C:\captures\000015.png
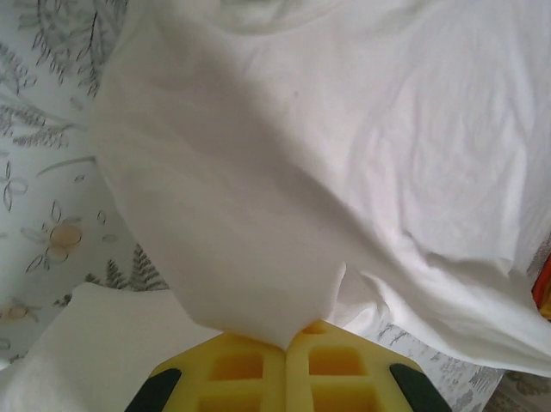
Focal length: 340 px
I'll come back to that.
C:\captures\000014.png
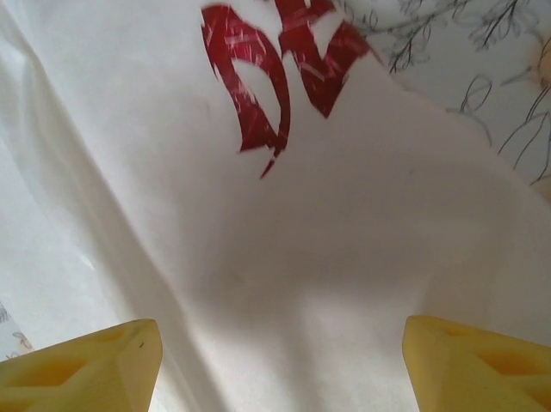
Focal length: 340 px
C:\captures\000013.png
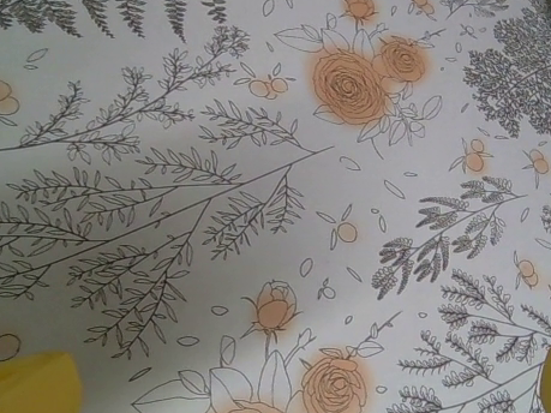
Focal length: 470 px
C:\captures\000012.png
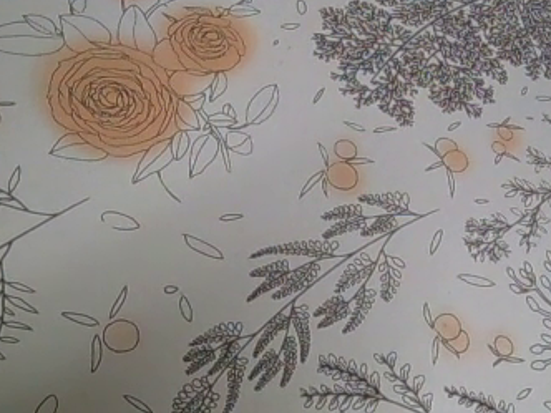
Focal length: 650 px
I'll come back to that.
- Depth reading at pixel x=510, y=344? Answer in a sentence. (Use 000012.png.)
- It's about 0.204m away.
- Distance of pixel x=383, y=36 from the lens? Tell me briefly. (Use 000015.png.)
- Estimated at 0.224m.
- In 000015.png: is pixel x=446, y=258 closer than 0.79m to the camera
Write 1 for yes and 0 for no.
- 1
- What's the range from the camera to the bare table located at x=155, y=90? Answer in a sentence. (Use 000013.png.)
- I'd estimate 0.200m.
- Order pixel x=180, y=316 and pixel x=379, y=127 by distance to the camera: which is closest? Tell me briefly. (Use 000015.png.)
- pixel x=180, y=316
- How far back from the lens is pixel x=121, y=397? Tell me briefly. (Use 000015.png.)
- Looks like 0.184m.
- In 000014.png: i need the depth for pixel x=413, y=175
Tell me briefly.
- Roughly 0.103m from the viewpoint.
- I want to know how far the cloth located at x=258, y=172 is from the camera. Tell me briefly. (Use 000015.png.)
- Looks like 0.209m.
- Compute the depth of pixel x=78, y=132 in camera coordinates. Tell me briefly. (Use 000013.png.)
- 0.184m from the camera.
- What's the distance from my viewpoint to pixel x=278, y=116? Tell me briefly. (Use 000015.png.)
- 0.200m, roughly.
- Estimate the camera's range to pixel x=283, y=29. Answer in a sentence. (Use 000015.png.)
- Its depth is about 0.184m.
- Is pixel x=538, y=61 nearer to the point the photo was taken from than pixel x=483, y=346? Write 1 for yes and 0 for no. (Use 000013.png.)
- 0
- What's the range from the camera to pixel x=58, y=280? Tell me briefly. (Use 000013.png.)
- 0.164m, roughly.
